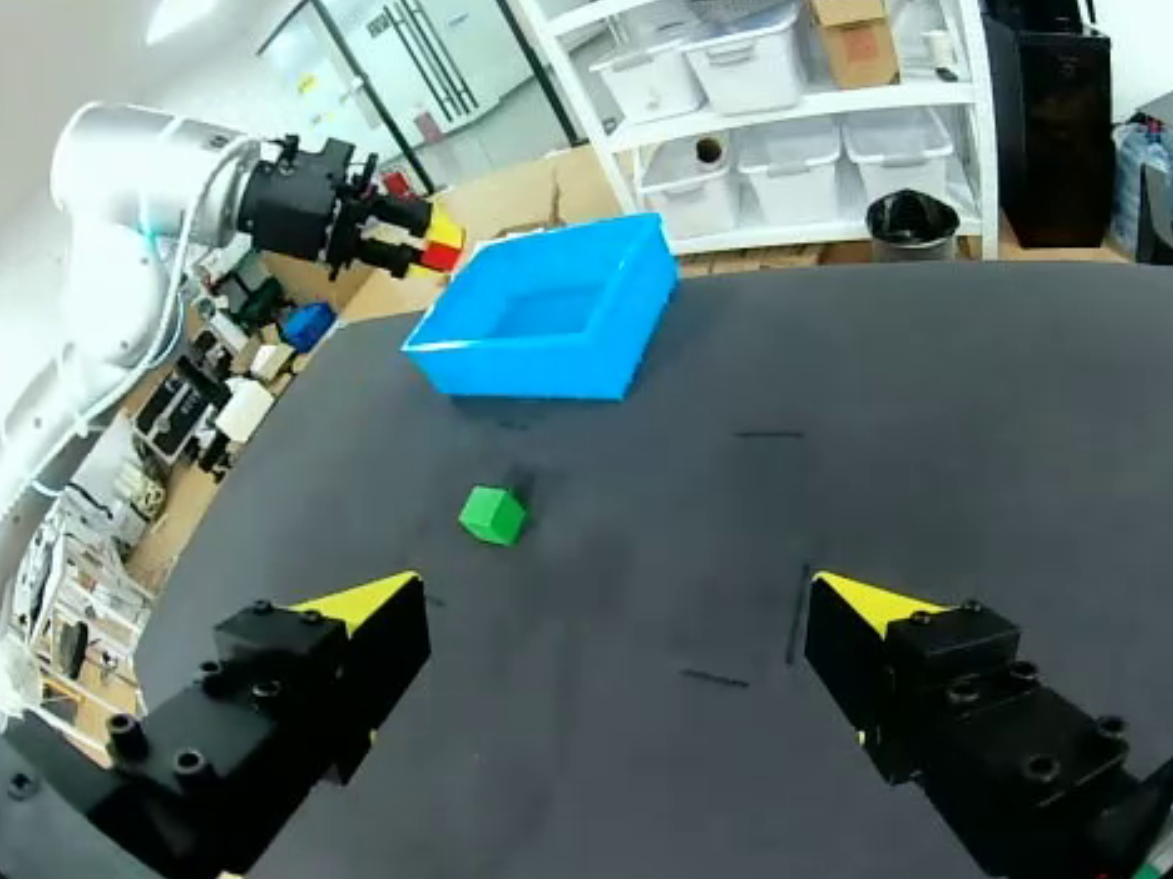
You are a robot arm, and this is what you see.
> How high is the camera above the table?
The camera is 27.3 centimetres above the table.
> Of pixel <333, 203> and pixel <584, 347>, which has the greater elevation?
The one that's higher is pixel <333, 203>.
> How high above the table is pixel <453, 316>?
Measured up from the table, pixel <453, 316> is at 4.7 centimetres.
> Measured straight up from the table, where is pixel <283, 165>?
Measured up from the table, pixel <283, 165> is at 27.9 centimetres.
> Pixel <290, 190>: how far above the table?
Measured up from the table, pixel <290, 190> is at 25.9 centimetres.
